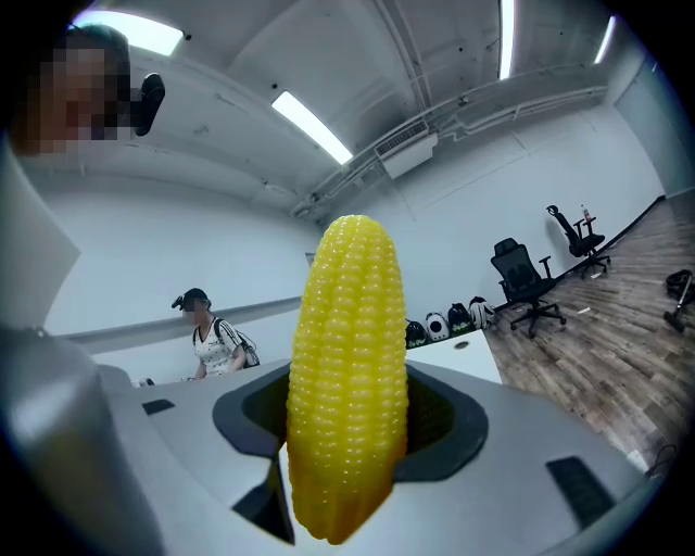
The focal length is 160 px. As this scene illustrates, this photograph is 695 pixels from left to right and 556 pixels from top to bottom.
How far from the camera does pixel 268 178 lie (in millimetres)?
2050

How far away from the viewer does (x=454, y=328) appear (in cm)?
221.5

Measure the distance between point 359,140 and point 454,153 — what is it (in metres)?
1.724

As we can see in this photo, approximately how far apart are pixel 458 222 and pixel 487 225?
46.8cm

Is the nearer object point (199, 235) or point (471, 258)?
point (199, 235)

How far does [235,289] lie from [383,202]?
2.877 m

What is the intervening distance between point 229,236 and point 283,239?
0.896m

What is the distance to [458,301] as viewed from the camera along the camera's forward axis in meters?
2.382

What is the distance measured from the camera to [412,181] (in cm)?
268.7

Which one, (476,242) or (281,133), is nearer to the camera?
(281,133)

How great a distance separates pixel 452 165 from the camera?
7.521 ft

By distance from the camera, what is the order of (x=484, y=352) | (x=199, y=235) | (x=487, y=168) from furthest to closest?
(x=487, y=168)
(x=199, y=235)
(x=484, y=352)

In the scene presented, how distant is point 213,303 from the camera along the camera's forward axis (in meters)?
1.391

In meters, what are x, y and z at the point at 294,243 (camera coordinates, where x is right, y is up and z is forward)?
(-0.914, 0.586, 2.716)

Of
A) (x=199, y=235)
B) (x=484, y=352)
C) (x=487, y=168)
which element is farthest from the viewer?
(x=487, y=168)

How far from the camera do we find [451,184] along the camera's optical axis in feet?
7.697

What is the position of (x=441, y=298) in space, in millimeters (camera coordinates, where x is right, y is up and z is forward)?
(1566, -339, 2530)

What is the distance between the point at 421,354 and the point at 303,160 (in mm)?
2824

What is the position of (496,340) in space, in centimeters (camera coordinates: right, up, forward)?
(184.9, -77.8, 155.5)

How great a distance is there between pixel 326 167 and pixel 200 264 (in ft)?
7.790

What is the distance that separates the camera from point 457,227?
92.77 inches

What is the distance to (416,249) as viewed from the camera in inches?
107.50

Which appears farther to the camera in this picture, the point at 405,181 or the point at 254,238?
the point at 405,181
